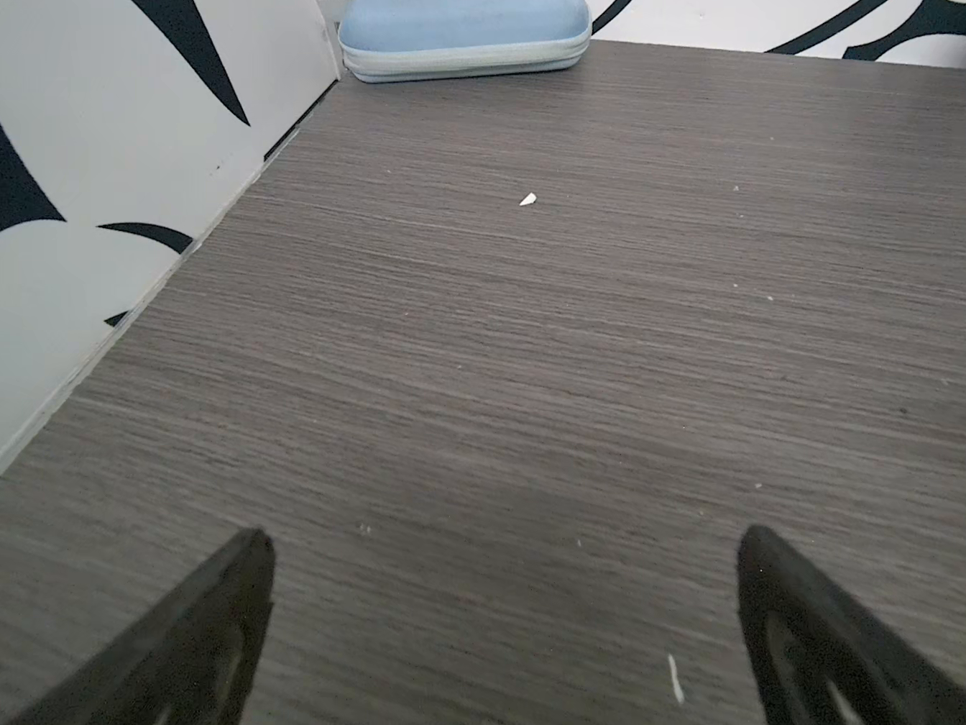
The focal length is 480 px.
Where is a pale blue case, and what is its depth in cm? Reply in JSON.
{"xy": [435, 29], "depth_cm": 32.8}
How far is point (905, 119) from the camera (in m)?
0.304
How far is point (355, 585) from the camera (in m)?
0.147
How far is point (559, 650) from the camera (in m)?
0.135
